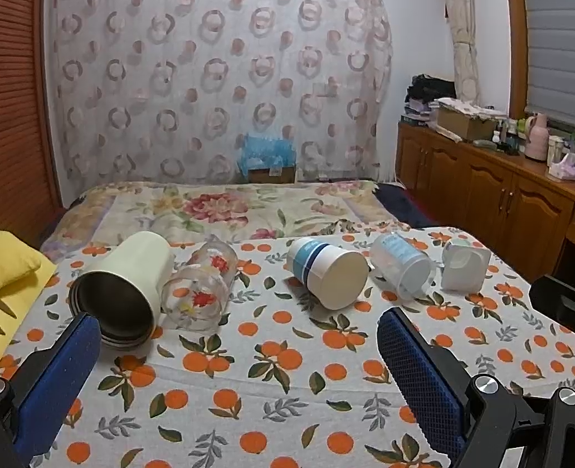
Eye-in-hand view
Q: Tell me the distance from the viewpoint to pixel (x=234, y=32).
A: 189.0 centimetres
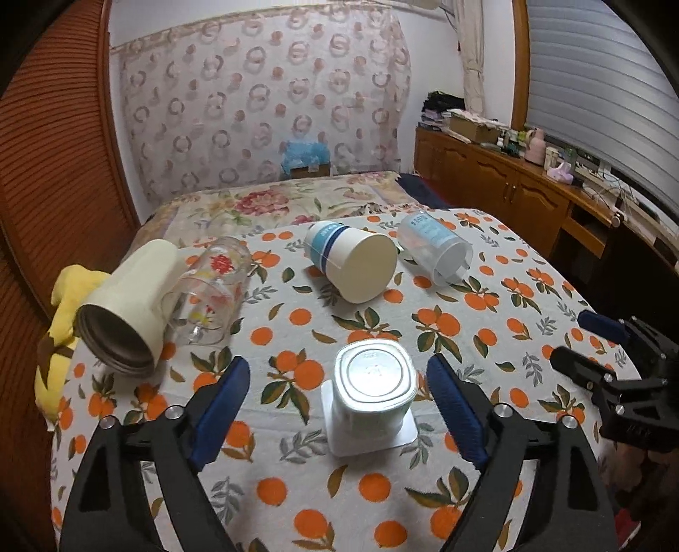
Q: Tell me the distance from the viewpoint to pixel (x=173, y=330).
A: 23.1 centimetres
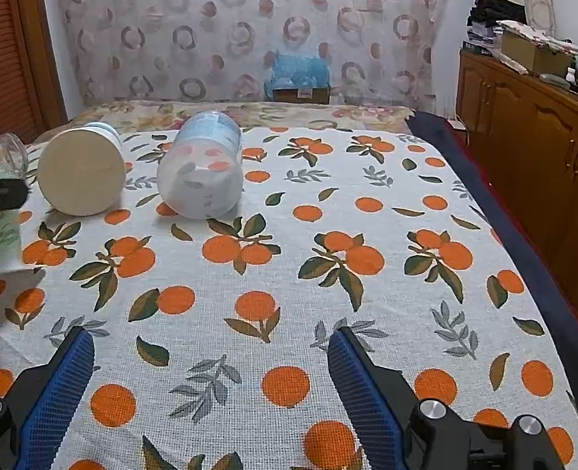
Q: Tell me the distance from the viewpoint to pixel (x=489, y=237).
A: 24.6 centimetres
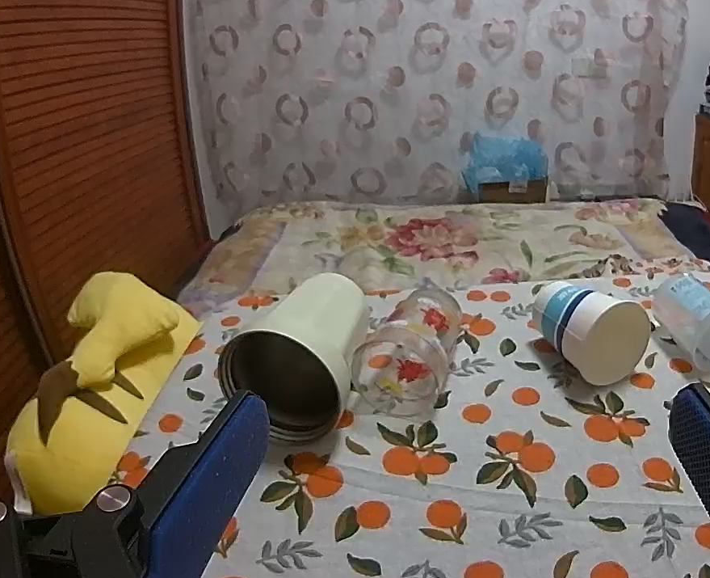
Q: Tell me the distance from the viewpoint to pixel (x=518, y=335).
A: 42.8 centimetres
